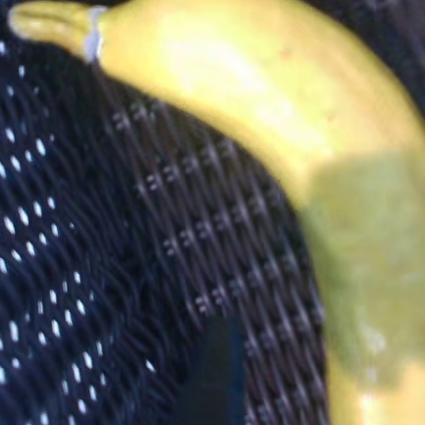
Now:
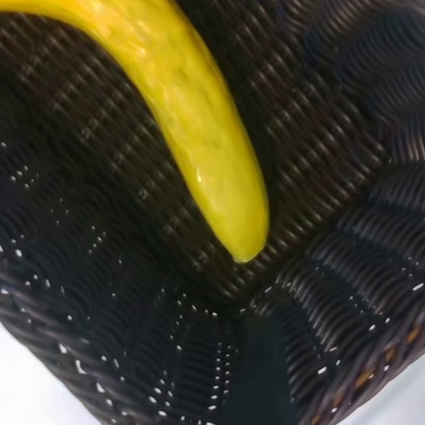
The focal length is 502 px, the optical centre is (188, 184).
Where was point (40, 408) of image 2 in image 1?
out of view
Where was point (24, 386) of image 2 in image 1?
out of view
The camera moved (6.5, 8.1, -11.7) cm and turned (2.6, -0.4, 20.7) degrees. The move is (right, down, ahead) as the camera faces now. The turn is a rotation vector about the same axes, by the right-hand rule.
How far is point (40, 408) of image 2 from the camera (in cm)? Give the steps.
Match in image 1: out of view, so can't triangulate
Depth ~ 32.6 cm
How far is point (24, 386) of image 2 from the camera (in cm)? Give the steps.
Match in image 1: out of view, so can't triangulate
Depth ~ 32.6 cm
